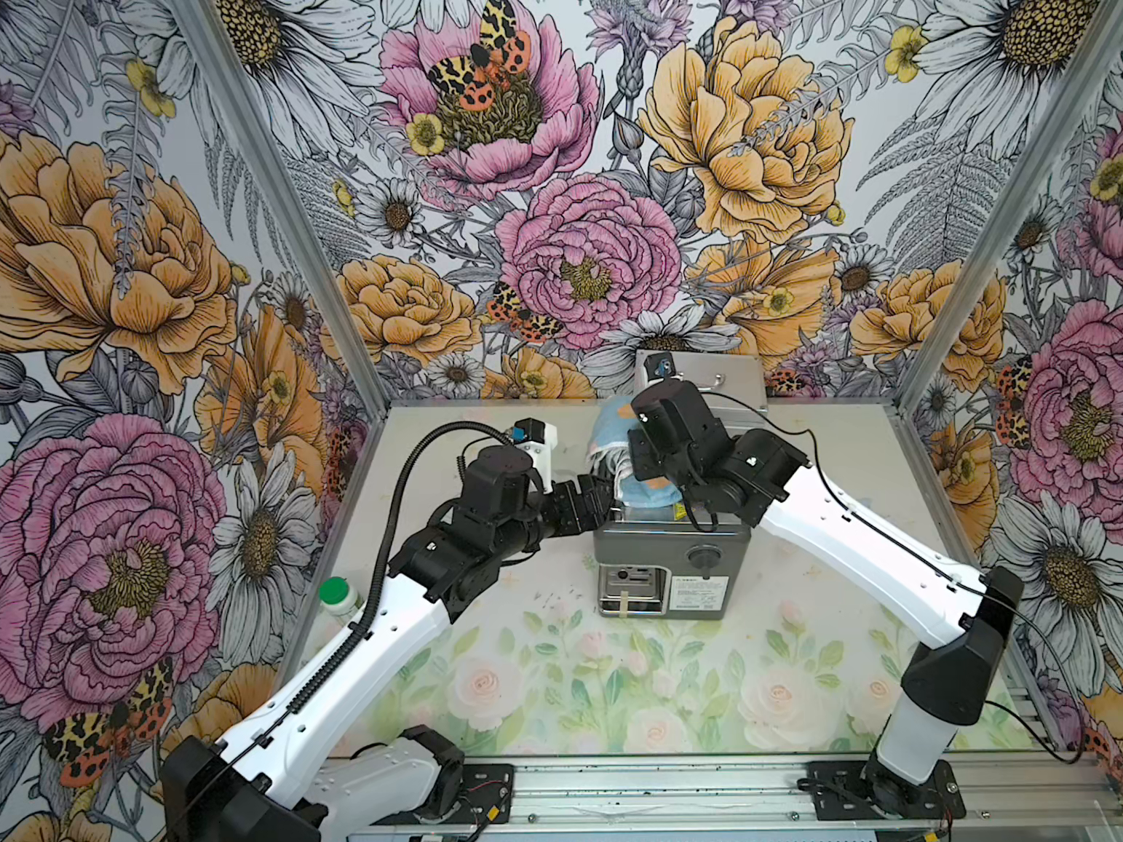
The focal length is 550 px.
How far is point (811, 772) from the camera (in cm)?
76.8
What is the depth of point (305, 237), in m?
0.946
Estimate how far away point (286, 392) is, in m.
0.938
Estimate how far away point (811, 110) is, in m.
0.828
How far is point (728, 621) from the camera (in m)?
0.911
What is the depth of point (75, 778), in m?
0.573
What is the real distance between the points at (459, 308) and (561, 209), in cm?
29.2
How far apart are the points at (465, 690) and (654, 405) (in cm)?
57.8
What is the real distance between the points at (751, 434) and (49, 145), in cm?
74.7
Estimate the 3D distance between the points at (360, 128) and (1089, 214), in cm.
107.6
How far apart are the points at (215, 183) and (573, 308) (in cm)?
57.3
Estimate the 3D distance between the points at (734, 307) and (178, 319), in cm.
88.4
